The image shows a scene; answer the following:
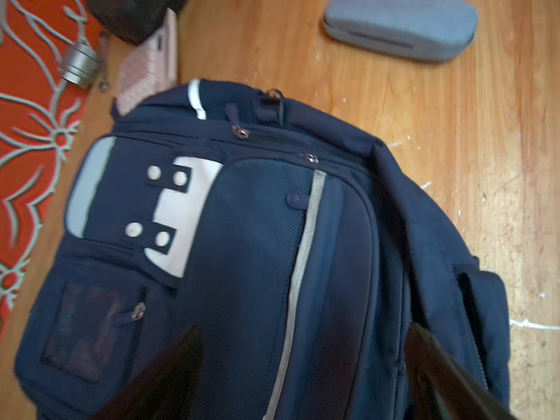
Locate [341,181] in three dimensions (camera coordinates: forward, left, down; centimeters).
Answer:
(17.3, -4.7, -2.0)

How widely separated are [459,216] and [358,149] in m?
0.112

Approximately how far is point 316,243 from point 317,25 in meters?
0.284

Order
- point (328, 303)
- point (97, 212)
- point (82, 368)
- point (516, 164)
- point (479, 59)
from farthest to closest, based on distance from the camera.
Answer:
point (97, 212) > point (82, 368) > point (479, 59) > point (516, 164) > point (328, 303)

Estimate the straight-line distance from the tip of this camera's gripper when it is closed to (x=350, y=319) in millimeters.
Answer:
69

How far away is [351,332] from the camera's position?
0.148 metres

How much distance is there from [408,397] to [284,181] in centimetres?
15.9

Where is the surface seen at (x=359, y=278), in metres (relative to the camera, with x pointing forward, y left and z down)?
(0.151, -0.053, 0.041)

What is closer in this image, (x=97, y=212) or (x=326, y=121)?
(x=326, y=121)

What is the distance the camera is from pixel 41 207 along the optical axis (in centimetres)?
45.2

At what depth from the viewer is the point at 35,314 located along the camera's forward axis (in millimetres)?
292

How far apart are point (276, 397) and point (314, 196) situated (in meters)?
0.134

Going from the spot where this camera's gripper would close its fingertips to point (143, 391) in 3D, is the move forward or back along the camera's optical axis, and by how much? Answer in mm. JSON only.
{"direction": "back", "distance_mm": 28}

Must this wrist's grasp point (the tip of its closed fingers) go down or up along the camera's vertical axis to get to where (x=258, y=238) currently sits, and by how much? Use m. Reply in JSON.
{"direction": "up", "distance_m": 0.027}

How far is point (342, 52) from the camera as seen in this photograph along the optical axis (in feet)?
0.914

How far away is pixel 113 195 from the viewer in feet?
0.931

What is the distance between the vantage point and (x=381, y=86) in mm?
251

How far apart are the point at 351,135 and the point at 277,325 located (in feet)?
0.497

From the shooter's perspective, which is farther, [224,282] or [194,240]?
[194,240]

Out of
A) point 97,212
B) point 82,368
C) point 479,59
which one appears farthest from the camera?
point 97,212

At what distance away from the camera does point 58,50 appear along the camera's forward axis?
447 mm

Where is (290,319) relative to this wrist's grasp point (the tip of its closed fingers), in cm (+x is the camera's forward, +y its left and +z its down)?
(7.5, 0.0, 2.5)

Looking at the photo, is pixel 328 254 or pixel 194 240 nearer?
pixel 328 254

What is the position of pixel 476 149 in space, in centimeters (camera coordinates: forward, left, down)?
(20.5, -18.6, -5.4)

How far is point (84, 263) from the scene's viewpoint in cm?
28.4

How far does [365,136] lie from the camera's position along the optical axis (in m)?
0.185

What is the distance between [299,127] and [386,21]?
14.2cm
